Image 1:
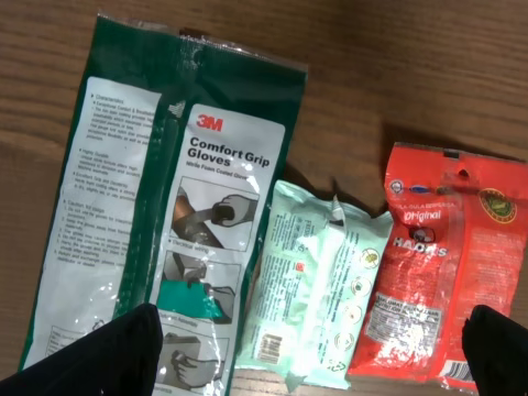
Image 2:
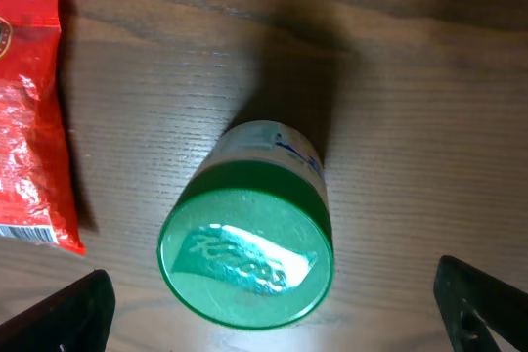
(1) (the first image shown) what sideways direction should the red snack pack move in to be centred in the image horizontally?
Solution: left
